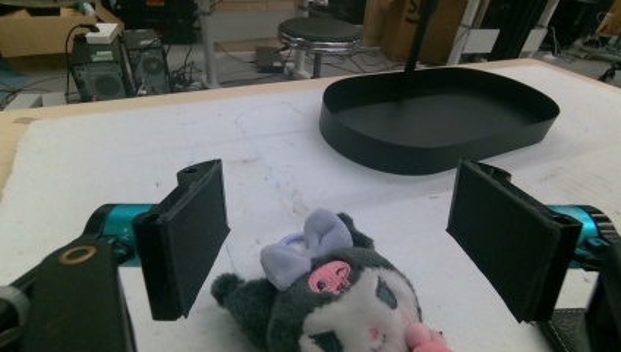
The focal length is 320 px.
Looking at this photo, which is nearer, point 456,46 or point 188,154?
point 188,154

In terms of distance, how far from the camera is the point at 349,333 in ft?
0.37

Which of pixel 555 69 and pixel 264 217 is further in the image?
pixel 555 69

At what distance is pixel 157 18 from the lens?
7.668ft

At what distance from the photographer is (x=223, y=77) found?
2.05 meters

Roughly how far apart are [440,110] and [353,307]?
1.113 ft

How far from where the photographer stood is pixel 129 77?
133.3 cm

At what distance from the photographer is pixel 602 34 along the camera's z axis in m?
3.40

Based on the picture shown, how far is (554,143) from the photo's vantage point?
1.174ft

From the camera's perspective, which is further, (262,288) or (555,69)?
(555,69)

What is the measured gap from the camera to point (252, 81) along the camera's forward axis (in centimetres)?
202.1

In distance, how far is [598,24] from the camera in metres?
3.41

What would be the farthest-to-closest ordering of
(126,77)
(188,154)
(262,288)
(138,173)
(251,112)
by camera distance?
(126,77) > (251,112) > (188,154) > (138,173) > (262,288)

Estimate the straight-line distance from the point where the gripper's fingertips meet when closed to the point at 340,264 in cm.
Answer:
3.2

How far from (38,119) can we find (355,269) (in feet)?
1.16

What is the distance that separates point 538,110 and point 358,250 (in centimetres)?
38.9

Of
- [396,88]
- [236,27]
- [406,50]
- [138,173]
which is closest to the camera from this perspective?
[138,173]

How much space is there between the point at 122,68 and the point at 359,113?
1.23 m

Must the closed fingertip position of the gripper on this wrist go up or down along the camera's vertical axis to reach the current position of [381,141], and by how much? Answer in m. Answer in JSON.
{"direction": "up", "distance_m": 0.036}

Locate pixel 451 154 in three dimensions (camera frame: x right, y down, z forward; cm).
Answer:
(12.5, -1.9, 28.1)

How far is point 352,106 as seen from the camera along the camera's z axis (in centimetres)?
38.0

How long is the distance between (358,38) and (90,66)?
98.5cm

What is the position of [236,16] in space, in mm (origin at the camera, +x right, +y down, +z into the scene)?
(-401, -861, 1712)

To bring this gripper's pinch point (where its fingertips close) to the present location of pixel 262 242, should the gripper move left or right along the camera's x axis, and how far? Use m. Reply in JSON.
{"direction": "left", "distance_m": 0.041}

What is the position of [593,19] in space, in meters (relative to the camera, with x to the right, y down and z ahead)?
(3.017, -1.664, 3.373)

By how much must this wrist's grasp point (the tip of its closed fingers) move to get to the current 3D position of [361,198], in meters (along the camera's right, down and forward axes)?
(0.030, 0.010, 0.139)

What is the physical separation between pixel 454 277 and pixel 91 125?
1.103 ft
